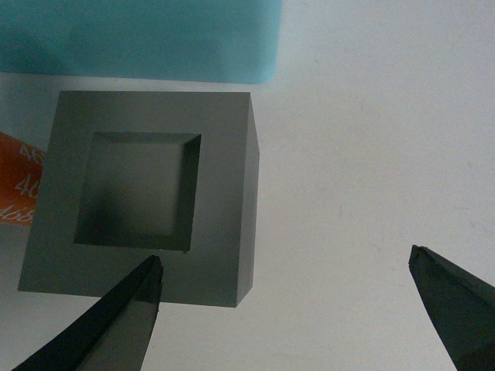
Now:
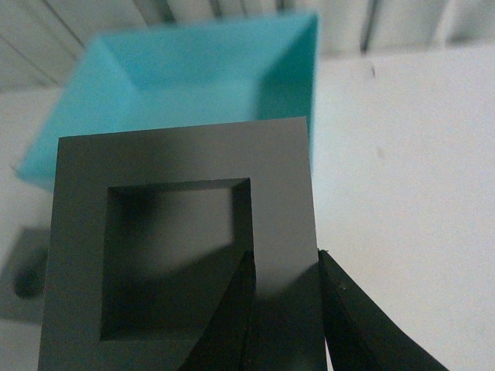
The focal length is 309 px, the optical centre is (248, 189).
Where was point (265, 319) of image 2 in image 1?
moved
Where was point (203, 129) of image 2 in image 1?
moved
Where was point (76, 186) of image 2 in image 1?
moved
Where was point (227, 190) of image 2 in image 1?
moved
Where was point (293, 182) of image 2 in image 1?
moved
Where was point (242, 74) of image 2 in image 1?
out of view
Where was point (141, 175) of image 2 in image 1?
moved
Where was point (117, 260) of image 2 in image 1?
on the gripper
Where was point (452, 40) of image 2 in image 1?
out of view
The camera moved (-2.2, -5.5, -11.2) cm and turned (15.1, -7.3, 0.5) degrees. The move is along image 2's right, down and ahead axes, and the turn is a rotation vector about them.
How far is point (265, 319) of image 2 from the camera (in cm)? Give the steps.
In image 1: it moved, so can't triangulate
Estimated depth ≈ 8.8 cm
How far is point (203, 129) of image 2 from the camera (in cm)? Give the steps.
In image 1: it moved, so can't triangulate
Estimated depth ≈ 10.5 cm
